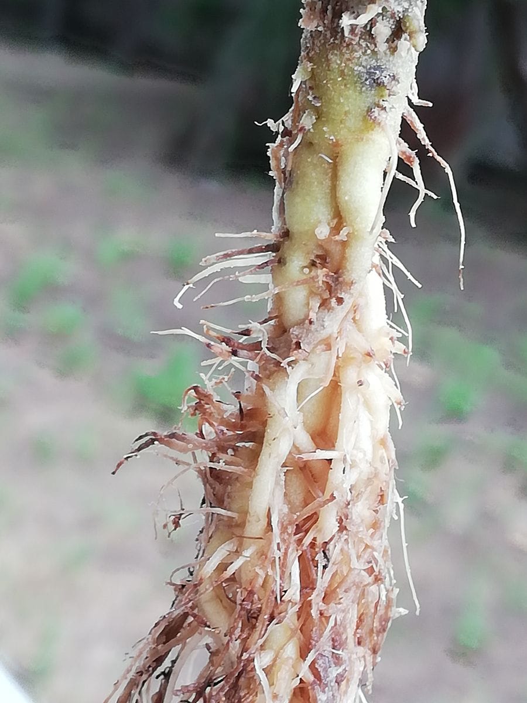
(1) Estimate how far the spot at pixel [258, 528] lies from the white root located at [451, 181] in the physical scene. Measure in centimeters. Number only.
Solution: 5.3
(2) In this photo, does the white root located at [451, 181] lie less than 21 centimeters from the point the shot was taken from?
Solution: Yep.
(3) Not the pixel distance, the real one: how far is the spot at pixel [343, 365] from the spot at pixel [226, 434] (centimeters)? Number only.
Solution: 1.9
(4) Tell me how far into the scene the spot at pixel [226, 434] sits, measured from the camera. Measure in centimeters. Number only.
Solution: 17.2
(5) Depth to the spot at pixel [343, 365], please. Measure in centimeters. Number only.
Solution: 16.8
(6) i need the depth for the spot at pixel [344, 314]
Measure in centimeters. Number only.
Solution: 16.6
(7) please estimate depth for the spot at pixel [258, 528]
Measure in centimeters. Number only.
Solution: 16.9
